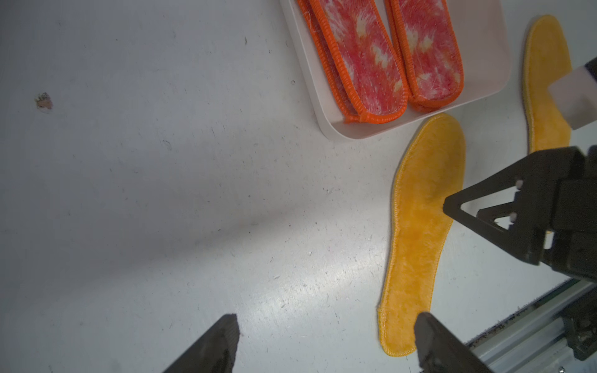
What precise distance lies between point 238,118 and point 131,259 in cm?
14.1

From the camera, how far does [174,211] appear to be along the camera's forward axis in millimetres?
176

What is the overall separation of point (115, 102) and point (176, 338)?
0.19 m

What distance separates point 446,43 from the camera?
8.12 inches

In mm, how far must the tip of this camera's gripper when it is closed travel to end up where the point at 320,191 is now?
123

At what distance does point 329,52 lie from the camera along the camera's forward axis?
185mm

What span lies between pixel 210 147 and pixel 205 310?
13.4cm

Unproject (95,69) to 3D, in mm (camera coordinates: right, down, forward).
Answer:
(-168, -92, 161)

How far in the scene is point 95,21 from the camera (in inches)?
6.29

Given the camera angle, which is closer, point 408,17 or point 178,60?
point 178,60

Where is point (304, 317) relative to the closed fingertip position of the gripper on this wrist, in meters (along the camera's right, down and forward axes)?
(-0.009, 0.060, 0.111)

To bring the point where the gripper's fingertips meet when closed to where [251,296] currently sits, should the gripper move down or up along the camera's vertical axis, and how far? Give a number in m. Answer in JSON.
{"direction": "down", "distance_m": 0.035}

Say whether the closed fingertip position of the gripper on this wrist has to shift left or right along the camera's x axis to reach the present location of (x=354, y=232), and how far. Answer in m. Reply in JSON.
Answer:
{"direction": "right", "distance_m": 0.042}

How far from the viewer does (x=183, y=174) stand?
0.581 ft

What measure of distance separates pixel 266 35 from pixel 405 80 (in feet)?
0.43

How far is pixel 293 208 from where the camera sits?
0.20 m

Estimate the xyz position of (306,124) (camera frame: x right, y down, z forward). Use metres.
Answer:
(-0.007, -0.065, 0.198)

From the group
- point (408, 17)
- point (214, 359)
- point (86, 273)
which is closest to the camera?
point (214, 359)

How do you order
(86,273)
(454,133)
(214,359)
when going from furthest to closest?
(454,133) → (86,273) → (214,359)

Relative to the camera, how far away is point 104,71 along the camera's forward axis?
162 mm

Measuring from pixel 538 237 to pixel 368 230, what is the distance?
12.1 cm

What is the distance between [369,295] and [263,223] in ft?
0.43

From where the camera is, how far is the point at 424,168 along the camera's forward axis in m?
0.22

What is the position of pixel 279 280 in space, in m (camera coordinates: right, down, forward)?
(-0.032, 0.074, 0.198)

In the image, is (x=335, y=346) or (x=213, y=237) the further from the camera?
(x=335, y=346)

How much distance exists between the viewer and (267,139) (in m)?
0.19
